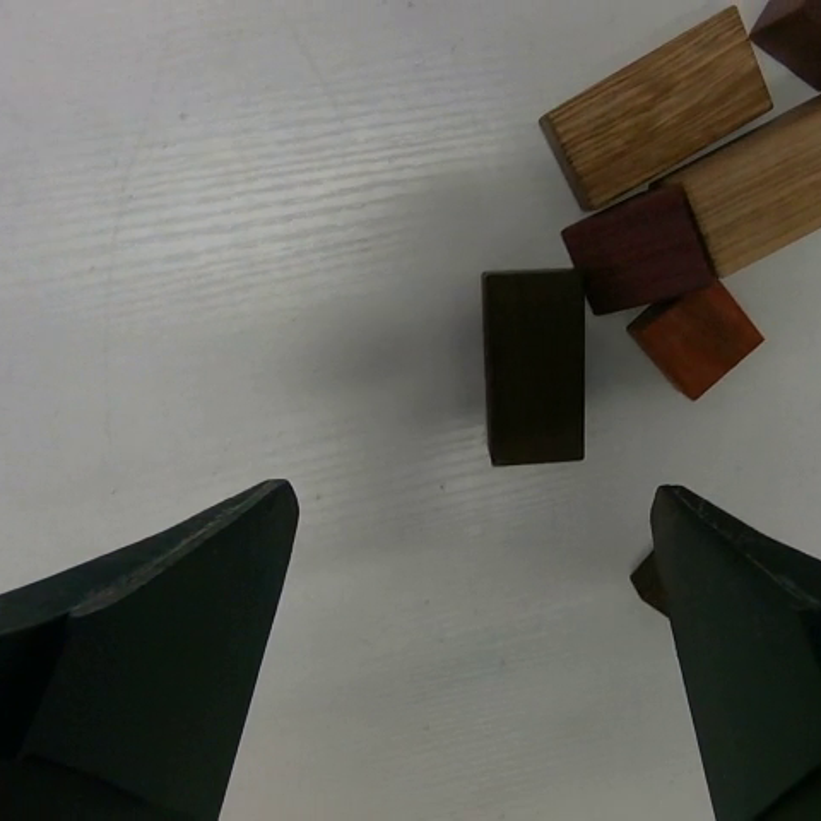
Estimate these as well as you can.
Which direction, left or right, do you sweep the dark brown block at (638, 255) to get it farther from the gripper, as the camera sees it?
Right
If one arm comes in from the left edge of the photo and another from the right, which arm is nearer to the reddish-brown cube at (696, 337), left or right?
Right
